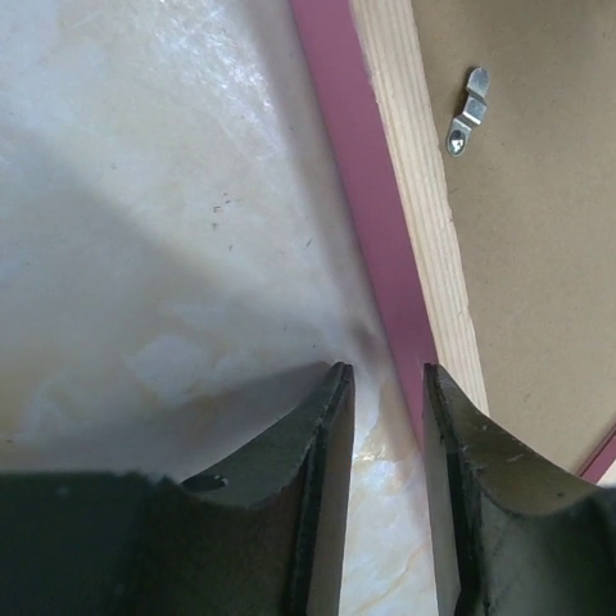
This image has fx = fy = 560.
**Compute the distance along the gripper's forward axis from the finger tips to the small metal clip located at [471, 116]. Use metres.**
0.060

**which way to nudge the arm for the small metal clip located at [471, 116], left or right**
right

